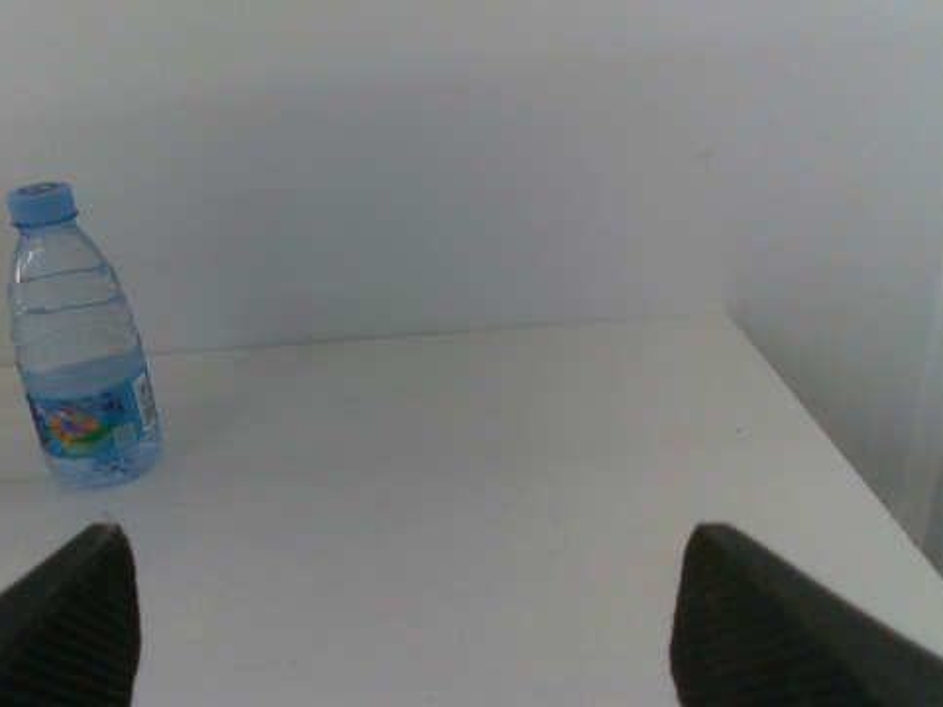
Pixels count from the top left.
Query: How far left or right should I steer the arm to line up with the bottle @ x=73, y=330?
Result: 158 mm to the left
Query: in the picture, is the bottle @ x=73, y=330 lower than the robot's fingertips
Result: no
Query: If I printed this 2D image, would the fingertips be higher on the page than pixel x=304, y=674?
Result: yes
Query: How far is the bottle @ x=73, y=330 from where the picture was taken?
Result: 473 mm
